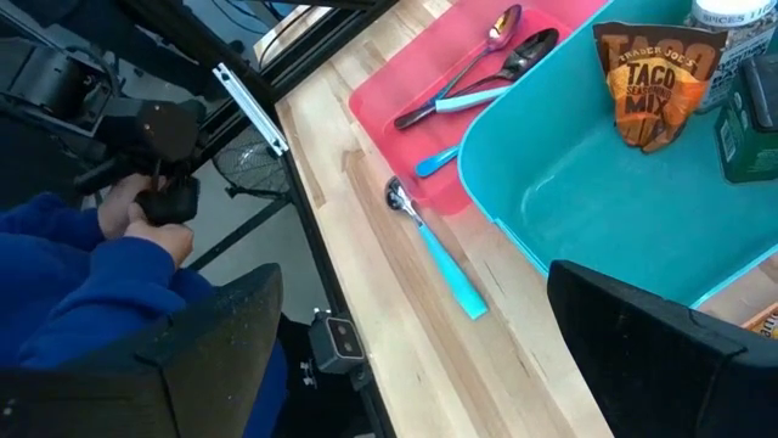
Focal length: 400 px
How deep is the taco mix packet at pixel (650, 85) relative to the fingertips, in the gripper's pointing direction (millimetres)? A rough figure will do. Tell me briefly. 221 mm along the approach axis.
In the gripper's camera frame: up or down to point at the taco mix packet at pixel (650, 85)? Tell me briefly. Up, as the camera sees it.
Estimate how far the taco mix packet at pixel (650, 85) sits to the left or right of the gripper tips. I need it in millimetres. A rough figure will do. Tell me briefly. Approximately 192 mm to the right.
